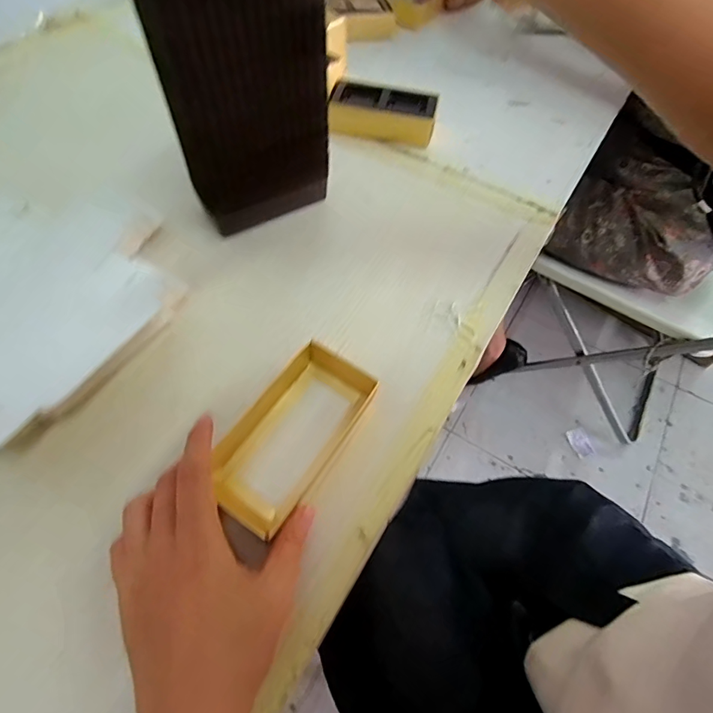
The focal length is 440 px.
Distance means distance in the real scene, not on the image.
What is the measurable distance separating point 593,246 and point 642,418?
0.60 meters

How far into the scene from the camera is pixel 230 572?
21.2 cm

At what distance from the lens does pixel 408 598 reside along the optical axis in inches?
14.37

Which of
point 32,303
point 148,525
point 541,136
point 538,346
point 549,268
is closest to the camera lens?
point 148,525

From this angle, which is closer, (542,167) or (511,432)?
(542,167)

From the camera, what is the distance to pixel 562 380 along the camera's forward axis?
115.0cm

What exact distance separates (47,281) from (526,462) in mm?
1004

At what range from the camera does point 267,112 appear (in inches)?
12.36

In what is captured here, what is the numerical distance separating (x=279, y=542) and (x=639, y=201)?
767mm

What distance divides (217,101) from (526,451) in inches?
39.31

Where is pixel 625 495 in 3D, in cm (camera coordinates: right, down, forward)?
(61.5, 31.7, 101.7)

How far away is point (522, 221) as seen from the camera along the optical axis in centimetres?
41.4

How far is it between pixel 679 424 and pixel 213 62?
4.250ft

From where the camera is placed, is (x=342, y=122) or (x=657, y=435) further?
(x=657, y=435)

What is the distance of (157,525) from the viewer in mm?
221

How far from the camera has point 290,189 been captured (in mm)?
379

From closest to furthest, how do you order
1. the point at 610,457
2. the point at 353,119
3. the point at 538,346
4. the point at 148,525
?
1. the point at 148,525
2. the point at 353,119
3. the point at 610,457
4. the point at 538,346

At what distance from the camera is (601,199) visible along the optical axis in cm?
73.0

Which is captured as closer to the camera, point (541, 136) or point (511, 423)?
point (541, 136)

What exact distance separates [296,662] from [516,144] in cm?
58.4

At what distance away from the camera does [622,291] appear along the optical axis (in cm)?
78.4

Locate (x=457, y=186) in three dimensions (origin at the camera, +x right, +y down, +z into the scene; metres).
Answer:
(0.101, -0.171, 0.439)

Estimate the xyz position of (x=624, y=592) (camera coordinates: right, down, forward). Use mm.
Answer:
(215, 189, 357)
